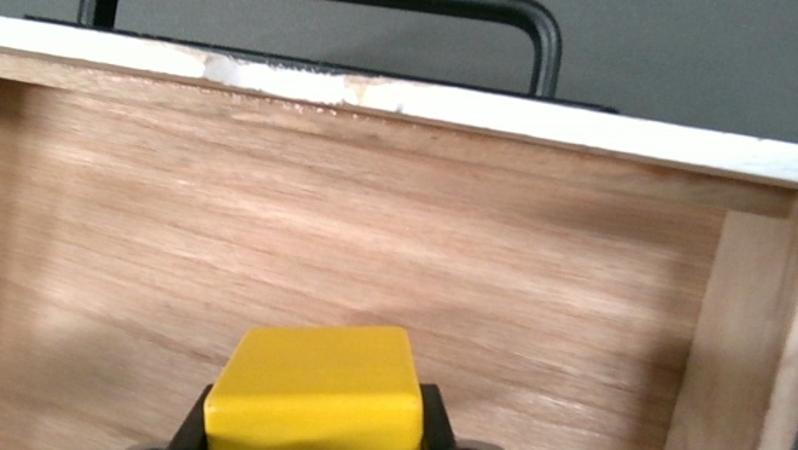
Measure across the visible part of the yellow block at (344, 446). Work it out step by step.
Actual size ~ 4.7 cm
Edge pixels: (209, 446), (418, 446)
Size in pixels = 418 - 209 = 209 px
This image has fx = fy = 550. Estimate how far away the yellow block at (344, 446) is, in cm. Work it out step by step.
Depth = focal length * actual size / size in pixels = 550 * 4.7 / 209 = 12.4 cm
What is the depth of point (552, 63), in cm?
17.3
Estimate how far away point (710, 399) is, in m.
0.184
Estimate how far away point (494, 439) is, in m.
0.221
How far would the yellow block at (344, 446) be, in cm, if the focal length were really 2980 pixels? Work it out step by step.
Depth = focal length * actual size / size in pixels = 2980 * 4.7 / 209 = 67.0 cm
